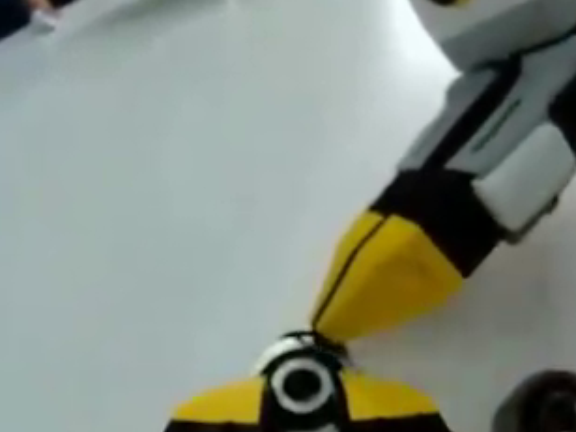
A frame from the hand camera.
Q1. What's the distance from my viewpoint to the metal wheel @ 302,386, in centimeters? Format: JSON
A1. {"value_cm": 11.7}

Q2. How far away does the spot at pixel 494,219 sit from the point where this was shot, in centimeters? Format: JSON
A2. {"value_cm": 10.1}

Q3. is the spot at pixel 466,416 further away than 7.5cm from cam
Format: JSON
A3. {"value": true}

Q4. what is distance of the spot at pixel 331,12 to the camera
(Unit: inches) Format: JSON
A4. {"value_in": 19.1}

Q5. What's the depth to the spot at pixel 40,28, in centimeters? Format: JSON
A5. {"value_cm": 69.3}

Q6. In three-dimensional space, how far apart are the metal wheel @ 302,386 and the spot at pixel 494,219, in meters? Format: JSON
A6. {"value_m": 0.076}

